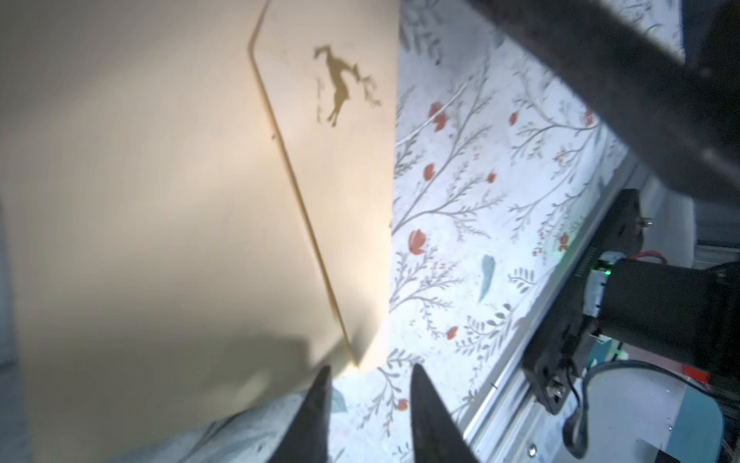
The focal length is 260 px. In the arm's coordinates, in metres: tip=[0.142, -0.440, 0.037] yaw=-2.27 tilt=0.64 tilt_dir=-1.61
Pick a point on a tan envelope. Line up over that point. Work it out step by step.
Tan envelope: pixel (160, 200)
Spot straight below the gripper: (344, 355)
Error right in the image ≈ -0.059 m
Error up in the image ≈ 0.060 m
Image right, in the arm's axes = (cos(yaw), sin(yaw)) = (cos(-2.27), sin(-2.27)) = (-0.644, -0.765)
Image up, in the arm's axes = (-sin(yaw), cos(yaw)) = (0.765, -0.644)
Move = error right × image right + error up × image up = -0.059 × (-0.644, -0.765) + 0.060 × (0.765, -0.644) = (0.084, 0.006) m
Goal = tip + move = (0.142, -0.440) + (0.084, 0.006) = (0.226, -0.434) m
Length of the move = √(0.084² + 0.006²) = 0.084 m
Lined up before the move (within 0.02 m)? 0.084 ≥ 0.02, so no
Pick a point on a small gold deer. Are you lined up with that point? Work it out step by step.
Small gold deer: pixel (343, 87)
Spot straight below the gripper: (344, 355)
Error right in the image ≈ -0.003 m
Error up in the image ≈ 0.101 m
Image right, in the arm's axes = (cos(yaw), sin(yaw)) = (cos(-2.27), sin(-2.27)) = (-0.644, -0.765)
Image up, in the arm's axes = (-sin(yaw), cos(yaw)) = (0.765, -0.644)
Move = error right × image right + error up × image up = -0.003 × (-0.644, -0.765) + 0.101 × (0.765, -0.644) = (0.079, -0.063) m
Goal = tip + move = (0.142, -0.440) + (0.079, -0.063) = (0.221, -0.503) m
Length of the move = √(0.079² + (-0.063)²) = 0.101 m
Lined up (within 0.02 m)? 0.101 ≥ 0.02, so no
